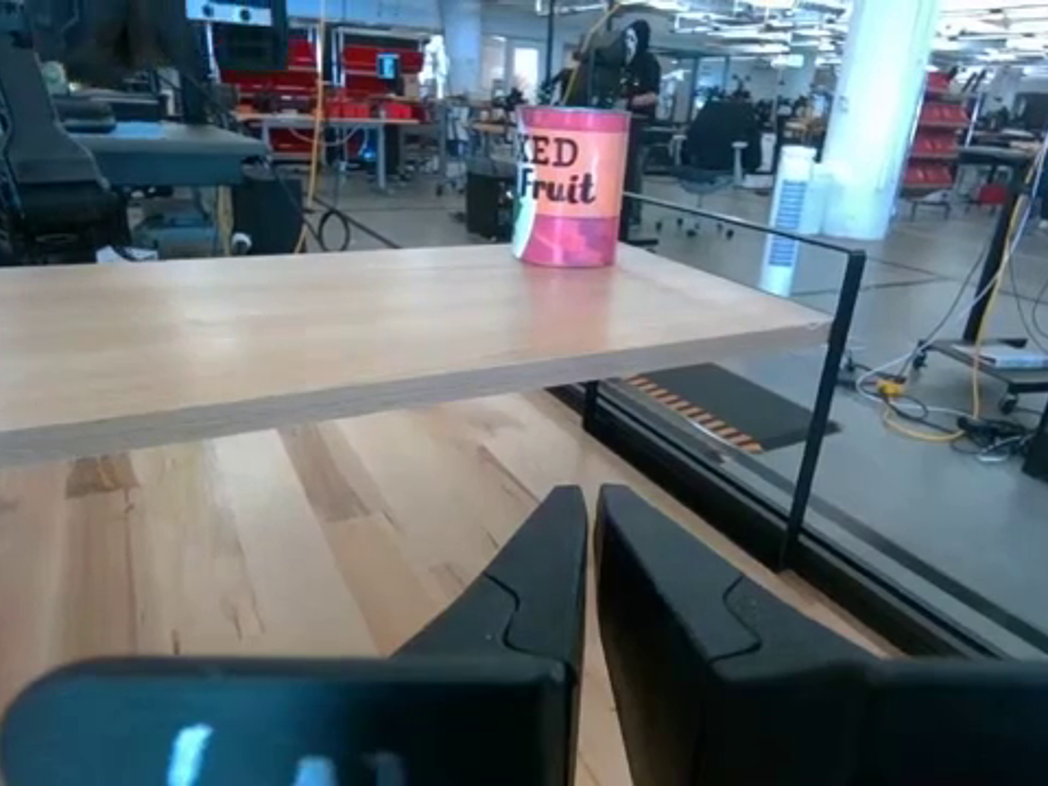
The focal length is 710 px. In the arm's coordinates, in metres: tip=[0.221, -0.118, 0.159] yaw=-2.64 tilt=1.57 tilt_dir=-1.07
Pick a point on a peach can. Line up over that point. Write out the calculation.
Peach can: at (570, 140)
Going straight down, the gripper lands: below the picture
Gap right in the picture ≈ 0.013 m
Gap up in the picture ≈ 0.330 m
Picture right, in the arm's axes = (cos(yaw), sin(yaw)) = (cos(-2.64), sin(-2.64)) = (-0.877, -0.481)
Picture up, in the arm's axes = (-sin(yaw), cos(yaw)) = (0.481, -0.877)
Move = gap right × picture right + gap up × picture up = 0.013 × (-0.877, -0.481) + 0.330 × (0.481, -0.877) = (0.147, -0.296) m
Goal = tip + move = (0.221, -0.118) + (0.147, -0.296) = (0.368, -0.414) m
Length of the move = √(0.147² + (-0.296)²) = 0.330 m
Already lined up (within 0.02 m)? 0.330 ≥ 0.02, so no
